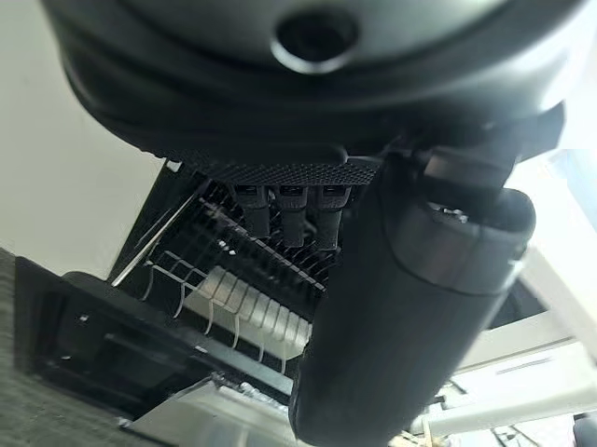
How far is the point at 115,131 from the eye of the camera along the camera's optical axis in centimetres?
6.2

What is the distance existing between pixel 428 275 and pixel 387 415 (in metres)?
0.037

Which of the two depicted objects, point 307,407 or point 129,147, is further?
point 129,147

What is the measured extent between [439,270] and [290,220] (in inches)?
5.01

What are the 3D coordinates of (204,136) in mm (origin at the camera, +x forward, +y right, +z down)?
(61, -23, -21)

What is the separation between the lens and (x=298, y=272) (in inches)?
20.23

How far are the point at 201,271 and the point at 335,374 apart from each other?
0.425 m

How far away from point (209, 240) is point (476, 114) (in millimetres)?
448

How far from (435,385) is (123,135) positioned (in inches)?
3.45

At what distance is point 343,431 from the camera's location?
0.072m

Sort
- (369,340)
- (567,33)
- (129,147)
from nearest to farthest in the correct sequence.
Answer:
1. (567,33)
2. (369,340)
3. (129,147)

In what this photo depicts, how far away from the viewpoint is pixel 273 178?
9.4 centimetres

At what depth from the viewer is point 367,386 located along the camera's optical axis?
6.4cm

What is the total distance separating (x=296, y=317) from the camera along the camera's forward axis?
516mm

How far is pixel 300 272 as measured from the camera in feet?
1.686

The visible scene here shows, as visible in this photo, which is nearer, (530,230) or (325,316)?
(530,230)

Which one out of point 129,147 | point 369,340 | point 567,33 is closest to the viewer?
point 567,33

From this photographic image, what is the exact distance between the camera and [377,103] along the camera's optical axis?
0.054 meters

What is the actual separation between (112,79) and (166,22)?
1.8 centimetres

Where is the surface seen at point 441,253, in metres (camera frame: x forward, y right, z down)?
(0.048, 0.022, 0.003)

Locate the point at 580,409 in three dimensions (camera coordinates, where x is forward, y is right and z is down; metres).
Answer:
(0.477, 0.463, 0.302)

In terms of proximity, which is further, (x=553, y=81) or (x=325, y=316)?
(x=325, y=316)

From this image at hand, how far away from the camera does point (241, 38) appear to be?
0.046 metres
